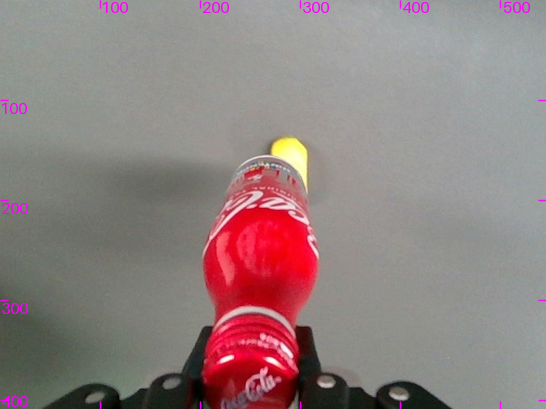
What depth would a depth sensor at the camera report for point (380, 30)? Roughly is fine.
19 inches
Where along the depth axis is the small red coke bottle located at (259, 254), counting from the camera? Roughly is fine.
6 inches
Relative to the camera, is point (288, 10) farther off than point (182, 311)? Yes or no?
no
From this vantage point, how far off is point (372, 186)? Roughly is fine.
21 inches
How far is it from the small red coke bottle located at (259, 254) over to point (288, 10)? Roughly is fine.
16 inches
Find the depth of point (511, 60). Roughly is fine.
20 inches
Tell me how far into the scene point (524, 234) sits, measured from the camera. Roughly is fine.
23 inches
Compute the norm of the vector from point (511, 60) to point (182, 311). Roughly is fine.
21 inches
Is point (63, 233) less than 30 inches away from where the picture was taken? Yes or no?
yes
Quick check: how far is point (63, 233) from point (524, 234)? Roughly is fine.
25 inches
